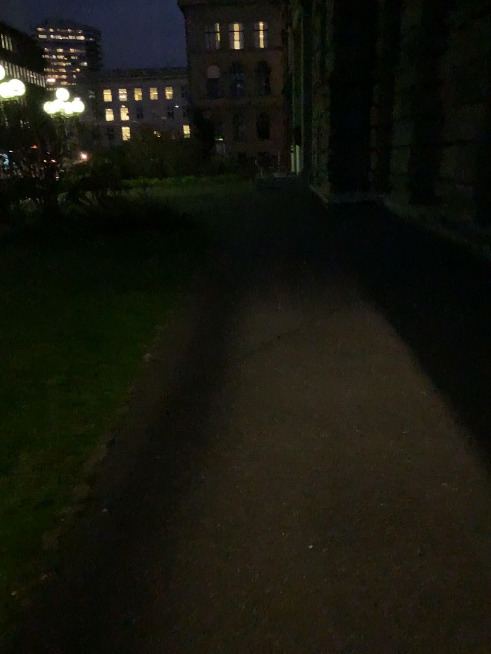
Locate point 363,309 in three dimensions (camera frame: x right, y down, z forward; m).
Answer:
(1.04, -0.09, 4.73)

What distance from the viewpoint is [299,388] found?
326 centimetres

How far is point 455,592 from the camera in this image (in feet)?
5.78

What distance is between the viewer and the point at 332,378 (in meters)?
3.37

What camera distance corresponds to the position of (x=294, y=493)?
7.52 ft

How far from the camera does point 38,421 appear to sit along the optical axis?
2975 millimetres

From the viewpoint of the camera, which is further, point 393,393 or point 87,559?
point 393,393

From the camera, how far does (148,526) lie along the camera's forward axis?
214cm

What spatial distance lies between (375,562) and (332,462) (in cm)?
63

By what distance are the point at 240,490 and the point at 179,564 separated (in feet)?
1.54

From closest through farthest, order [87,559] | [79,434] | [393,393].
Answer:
[87,559], [79,434], [393,393]

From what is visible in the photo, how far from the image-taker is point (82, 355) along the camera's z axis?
3.90 metres

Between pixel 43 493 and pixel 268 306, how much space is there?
292 cm

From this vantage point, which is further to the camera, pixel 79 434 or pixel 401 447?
pixel 79 434

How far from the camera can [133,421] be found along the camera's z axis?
9.76ft

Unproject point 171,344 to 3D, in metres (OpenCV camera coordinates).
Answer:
(-0.55, 0.19, 4.09)

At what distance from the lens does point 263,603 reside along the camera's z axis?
5.75 ft

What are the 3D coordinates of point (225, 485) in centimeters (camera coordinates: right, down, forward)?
(-8, 72, 237)

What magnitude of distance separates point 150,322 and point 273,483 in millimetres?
2545

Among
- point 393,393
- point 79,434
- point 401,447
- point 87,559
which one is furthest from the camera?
point 393,393

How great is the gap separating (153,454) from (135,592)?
866mm

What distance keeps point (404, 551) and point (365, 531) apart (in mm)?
159

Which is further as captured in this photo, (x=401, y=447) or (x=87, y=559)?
(x=401, y=447)
